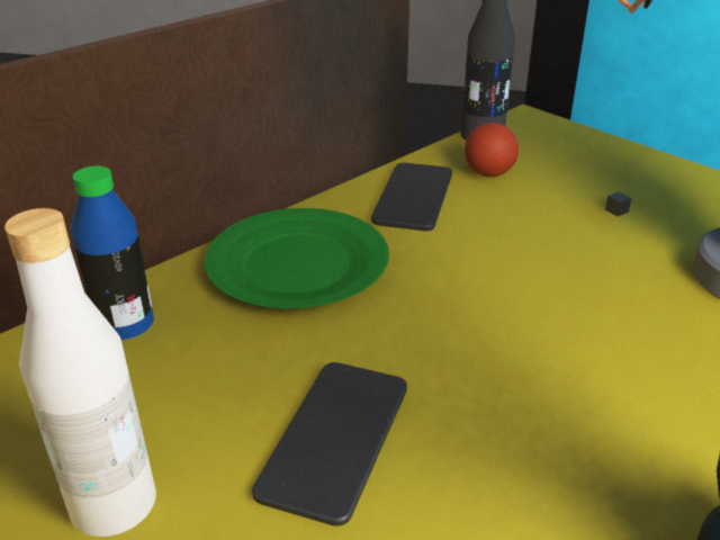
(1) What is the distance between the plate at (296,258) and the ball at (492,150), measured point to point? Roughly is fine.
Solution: About 283 mm.
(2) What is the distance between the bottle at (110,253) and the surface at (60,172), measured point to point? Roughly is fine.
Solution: About 362 mm.
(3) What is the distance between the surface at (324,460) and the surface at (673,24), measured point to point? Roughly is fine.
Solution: About 876 mm.
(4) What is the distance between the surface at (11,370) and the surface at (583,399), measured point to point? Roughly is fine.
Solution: About 487 mm.
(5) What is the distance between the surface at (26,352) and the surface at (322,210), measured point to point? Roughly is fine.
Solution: About 454 mm.
